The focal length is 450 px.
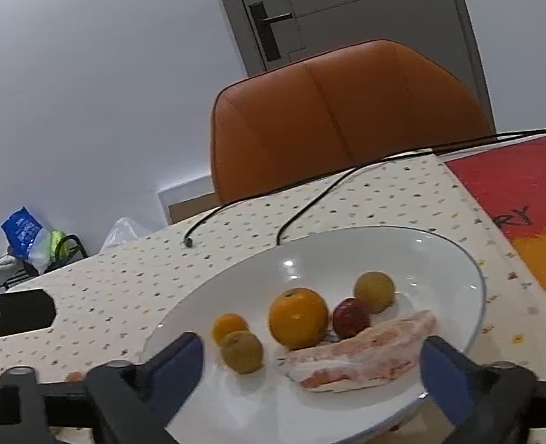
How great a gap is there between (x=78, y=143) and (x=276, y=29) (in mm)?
975

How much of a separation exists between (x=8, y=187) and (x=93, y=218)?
0.503 meters

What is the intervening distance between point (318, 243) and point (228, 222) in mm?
248

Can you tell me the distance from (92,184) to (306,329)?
6.139ft

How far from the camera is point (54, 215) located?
200.0 centimetres

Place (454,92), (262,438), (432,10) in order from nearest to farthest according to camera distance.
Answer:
1. (262,438)
2. (454,92)
3. (432,10)

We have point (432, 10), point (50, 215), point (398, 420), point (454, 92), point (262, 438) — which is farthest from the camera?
point (50, 215)

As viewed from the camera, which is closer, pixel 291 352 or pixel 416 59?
pixel 291 352

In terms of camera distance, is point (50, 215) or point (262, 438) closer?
point (262, 438)

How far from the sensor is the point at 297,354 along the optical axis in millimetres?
253

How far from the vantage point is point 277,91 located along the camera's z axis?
0.747 meters

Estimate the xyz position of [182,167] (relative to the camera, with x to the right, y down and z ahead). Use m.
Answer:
(-0.380, -0.227, 1.876)

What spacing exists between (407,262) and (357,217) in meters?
0.165

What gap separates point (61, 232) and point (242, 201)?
163.6 centimetres

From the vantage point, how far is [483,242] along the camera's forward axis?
31.5 cm

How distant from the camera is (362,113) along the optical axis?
29.94 inches

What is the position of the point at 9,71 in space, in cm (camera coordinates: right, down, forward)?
(-121.9, -68.7, 176.1)

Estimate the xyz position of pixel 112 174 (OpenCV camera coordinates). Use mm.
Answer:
(-706, -207, 1909)

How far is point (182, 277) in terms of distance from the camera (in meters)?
0.463

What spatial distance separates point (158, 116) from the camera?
5.927 feet

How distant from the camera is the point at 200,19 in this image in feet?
5.422

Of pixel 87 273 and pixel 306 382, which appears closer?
pixel 306 382

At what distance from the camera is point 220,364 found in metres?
0.287
